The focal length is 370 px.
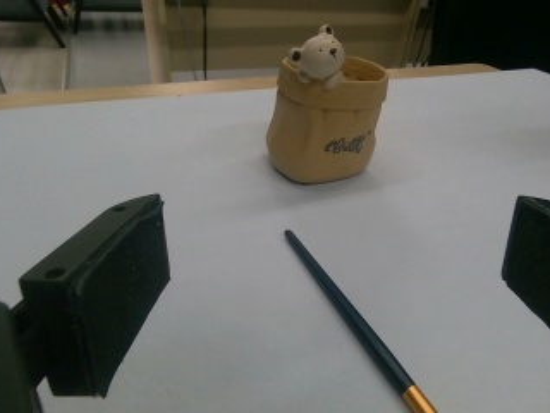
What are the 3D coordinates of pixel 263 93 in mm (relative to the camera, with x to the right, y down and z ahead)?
(-12, -127, 423)

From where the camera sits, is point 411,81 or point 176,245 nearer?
point 176,245

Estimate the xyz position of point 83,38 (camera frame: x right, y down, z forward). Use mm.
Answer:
(-1550, -1360, 3105)

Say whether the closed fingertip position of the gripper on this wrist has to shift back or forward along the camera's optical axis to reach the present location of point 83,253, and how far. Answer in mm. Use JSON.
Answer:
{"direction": "back", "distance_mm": 44}

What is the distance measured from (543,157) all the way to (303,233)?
10.81 inches

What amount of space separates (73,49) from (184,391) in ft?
10.92

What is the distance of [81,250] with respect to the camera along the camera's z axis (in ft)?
0.23

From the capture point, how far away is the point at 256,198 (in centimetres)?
25.9

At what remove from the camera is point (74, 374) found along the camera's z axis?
0.219ft

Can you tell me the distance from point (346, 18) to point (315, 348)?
179.7 cm

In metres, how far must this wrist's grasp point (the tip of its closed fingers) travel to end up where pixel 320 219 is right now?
0.13

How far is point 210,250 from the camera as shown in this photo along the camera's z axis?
0.21 meters

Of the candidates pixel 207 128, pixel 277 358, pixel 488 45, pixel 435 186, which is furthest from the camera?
pixel 488 45

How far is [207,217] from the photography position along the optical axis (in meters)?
0.24

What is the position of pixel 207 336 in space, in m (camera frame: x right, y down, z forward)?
(-0.030, 0.059, 0.171)

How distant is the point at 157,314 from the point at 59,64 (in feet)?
9.64

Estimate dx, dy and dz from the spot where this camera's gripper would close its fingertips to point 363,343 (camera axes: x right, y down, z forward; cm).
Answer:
(2.4, 5.5, 5.5)

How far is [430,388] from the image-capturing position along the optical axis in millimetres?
155

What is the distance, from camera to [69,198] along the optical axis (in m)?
0.25

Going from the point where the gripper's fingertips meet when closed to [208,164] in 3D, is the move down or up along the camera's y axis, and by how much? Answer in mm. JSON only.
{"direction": "up", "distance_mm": 40}

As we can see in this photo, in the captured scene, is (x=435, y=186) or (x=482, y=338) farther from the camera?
(x=435, y=186)

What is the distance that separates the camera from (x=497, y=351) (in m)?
0.17

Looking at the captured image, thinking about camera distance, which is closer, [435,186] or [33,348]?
[33,348]

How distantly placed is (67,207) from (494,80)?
576 mm

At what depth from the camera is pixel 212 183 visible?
27.0cm

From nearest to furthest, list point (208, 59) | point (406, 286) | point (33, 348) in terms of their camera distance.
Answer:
1. point (33, 348)
2. point (406, 286)
3. point (208, 59)

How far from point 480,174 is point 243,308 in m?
0.24
